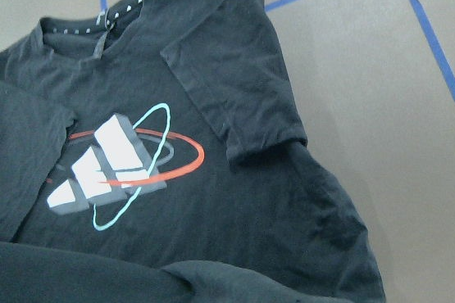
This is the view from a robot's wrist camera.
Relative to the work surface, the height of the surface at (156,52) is 0 in.
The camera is 16 in above the work surface.
